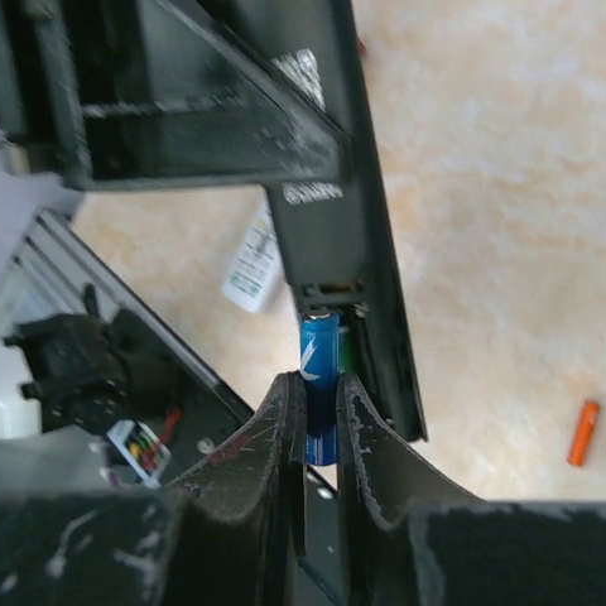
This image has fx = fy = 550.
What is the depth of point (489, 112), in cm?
42.2
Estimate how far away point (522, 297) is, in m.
0.391
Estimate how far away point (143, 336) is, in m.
0.553
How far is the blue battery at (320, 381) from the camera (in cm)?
13.3
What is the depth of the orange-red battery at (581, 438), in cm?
35.6
